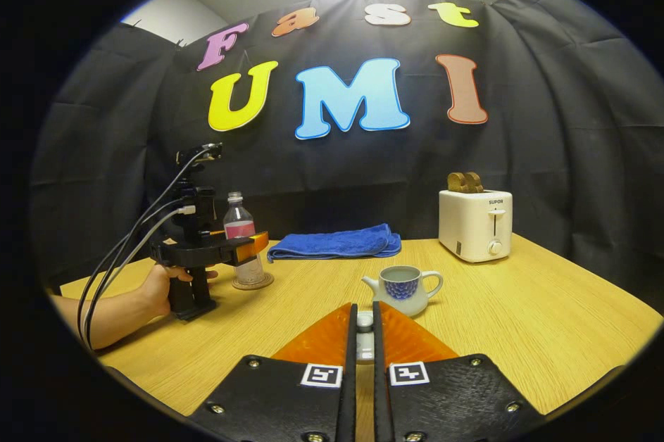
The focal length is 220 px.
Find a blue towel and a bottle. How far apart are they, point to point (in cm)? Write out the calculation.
Blue towel: at (372, 241), depth ≈ 58.2 cm
Bottle: at (237, 218), depth ≈ 36.4 cm
Gap across the image ≈ 26.4 cm
Depth gap = 58.2 − 36.4 = 21.8 cm
Straight-line distance = √(gap across the image² + depth gap²) = √(26.4² + 21.8²) = 34.2 cm
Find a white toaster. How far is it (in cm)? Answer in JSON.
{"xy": [475, 213], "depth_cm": 41.9}
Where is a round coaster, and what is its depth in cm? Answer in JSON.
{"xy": [265, 281], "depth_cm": 40.1}
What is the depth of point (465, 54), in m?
0.58
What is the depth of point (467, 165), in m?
0.64
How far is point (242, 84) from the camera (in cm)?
63.7
